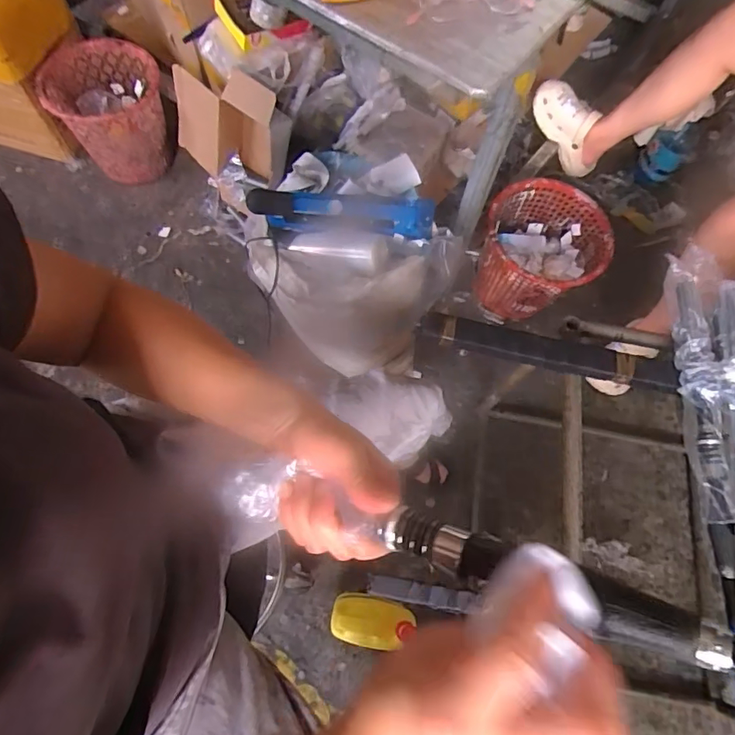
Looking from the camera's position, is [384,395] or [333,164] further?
[333,164]

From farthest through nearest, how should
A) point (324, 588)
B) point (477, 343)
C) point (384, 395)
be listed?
point (324, 588) → point (477, 343) → point (384, 395)

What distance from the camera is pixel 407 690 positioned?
0.218m

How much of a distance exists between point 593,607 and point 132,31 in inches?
67.79

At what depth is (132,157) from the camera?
127.9 centimetres

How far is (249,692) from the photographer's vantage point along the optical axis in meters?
0.484

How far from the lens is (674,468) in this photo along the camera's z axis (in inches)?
44.67

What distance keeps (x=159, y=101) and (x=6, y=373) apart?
1.264 metres

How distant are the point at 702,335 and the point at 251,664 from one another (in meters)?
0.696

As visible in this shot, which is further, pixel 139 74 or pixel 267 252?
pixel 139 74

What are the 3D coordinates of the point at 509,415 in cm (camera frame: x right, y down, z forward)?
(34.5, 11.7, 116.3)

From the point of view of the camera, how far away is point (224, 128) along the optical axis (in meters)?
1.157

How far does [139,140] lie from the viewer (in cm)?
125.1

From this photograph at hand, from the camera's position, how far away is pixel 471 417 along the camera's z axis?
1190mm

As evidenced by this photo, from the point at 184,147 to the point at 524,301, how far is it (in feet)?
3.269

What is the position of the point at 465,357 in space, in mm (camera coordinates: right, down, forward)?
(252, -27, 1235)

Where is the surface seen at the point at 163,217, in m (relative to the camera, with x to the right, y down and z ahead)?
(-0.563, -0.414, 1.324)

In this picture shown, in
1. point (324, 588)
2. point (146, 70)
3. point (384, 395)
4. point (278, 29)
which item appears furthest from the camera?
point (146, 70)

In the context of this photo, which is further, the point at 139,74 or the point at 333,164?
the point at 139,74

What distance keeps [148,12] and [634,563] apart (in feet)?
5.810

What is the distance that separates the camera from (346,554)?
11.71 inches

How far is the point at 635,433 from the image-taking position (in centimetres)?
116.0

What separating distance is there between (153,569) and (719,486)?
0.633 metres
